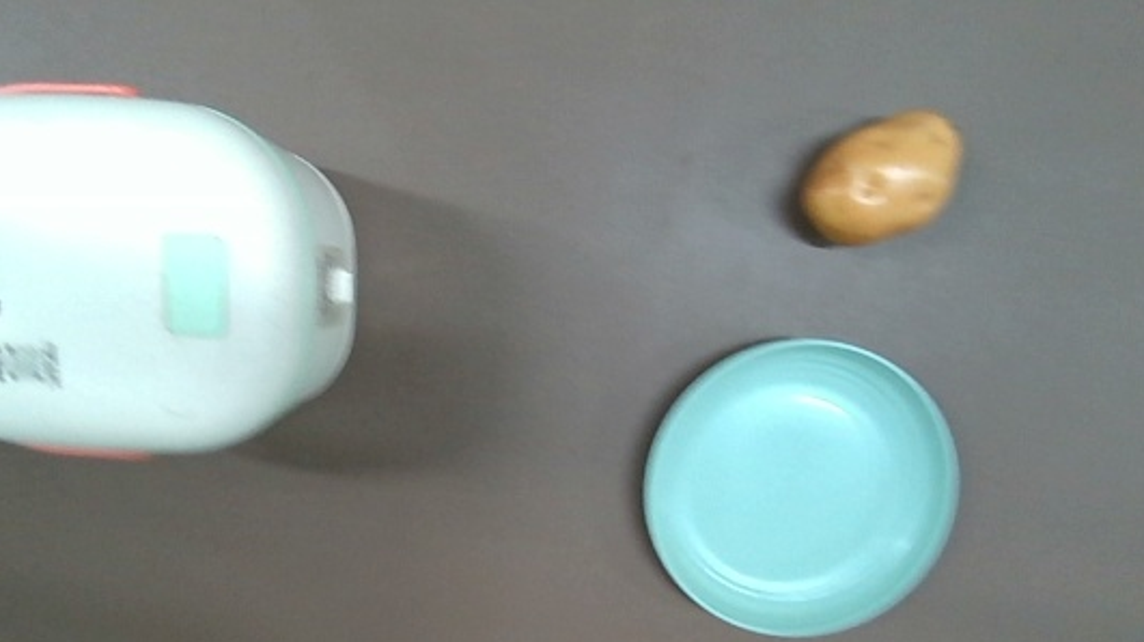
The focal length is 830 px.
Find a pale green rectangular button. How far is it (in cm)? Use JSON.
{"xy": [192, 257], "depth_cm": 36.2}
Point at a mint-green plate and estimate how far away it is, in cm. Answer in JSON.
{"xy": [804, 468], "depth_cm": 55.1}
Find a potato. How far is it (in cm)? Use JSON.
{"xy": [886, 177], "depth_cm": 47.0}
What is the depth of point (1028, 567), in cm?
56.8
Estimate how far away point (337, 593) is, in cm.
58.4
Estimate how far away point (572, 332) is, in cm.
54.5
